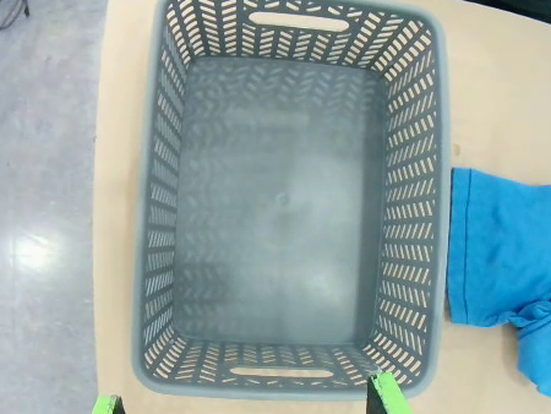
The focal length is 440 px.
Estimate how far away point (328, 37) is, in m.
0.356
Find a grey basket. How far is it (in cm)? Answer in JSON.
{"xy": [295, 206], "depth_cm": 42.0}
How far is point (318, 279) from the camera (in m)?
0.426
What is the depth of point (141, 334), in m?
0.302
